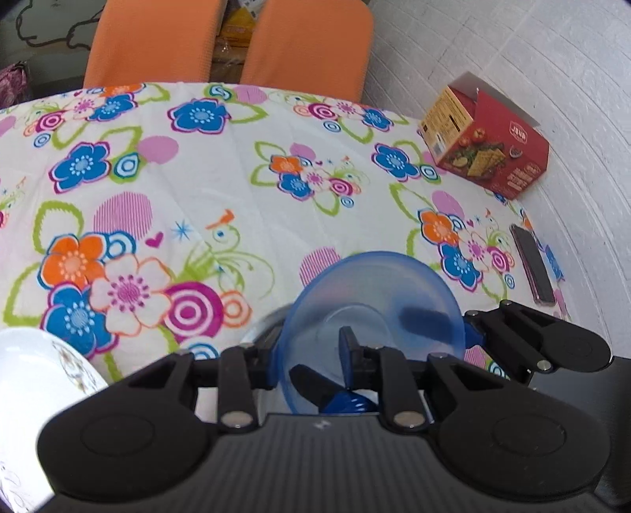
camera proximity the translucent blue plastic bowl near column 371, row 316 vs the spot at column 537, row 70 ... The translucent blue plastic bowl near column 371, row 316
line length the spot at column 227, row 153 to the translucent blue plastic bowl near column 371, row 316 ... 25 cm
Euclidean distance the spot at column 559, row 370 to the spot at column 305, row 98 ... 48 cm
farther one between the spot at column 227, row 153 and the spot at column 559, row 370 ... The spot at column 227, row 153
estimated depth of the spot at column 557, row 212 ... 46 cm
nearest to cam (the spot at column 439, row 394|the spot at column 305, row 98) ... The spot at column 439, row 394
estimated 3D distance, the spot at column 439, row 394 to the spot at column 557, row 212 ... 60 cm
